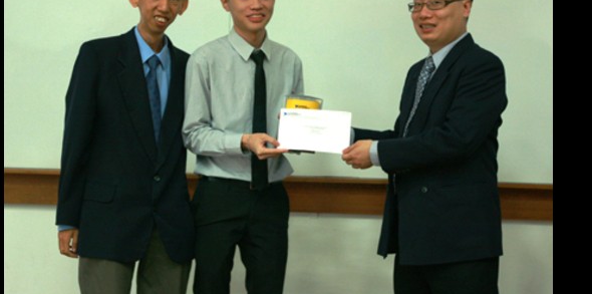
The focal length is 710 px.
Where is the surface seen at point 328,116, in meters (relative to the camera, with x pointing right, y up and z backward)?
(0.11, 0.10, -2.28)

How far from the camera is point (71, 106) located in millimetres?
2293

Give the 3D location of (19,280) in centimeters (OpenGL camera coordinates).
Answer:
(-131, -63, -334)

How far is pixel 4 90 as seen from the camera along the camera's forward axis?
3273 millimetres

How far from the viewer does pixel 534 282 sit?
3.20m

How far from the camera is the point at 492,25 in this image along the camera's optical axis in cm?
314

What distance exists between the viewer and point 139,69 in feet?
7.66

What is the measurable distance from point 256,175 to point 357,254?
1.06 meters

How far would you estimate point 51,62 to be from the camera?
3.27 metres

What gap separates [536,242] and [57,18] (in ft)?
7.91

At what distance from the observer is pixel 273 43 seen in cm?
249

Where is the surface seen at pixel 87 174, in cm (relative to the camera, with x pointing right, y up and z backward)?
(-69, -9, -231)

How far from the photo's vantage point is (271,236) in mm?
2358

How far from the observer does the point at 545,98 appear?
3.16 m

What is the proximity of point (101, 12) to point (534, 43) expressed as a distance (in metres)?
1.97

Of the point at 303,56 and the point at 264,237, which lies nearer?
the point at 264,237

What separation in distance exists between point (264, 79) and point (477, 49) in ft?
2.29

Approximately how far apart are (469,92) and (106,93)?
1156 millimetres

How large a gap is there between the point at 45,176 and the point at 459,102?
1999 millimetres

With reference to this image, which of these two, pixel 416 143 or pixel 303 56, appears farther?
pixel 303 56

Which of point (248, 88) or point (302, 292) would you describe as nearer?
point (248, 88)
